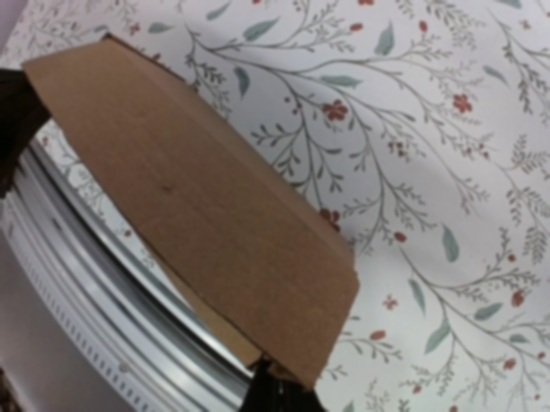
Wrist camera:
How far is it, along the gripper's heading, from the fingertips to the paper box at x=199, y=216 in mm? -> 13
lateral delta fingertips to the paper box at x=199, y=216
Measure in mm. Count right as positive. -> -24
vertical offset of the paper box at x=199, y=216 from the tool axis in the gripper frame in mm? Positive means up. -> +48
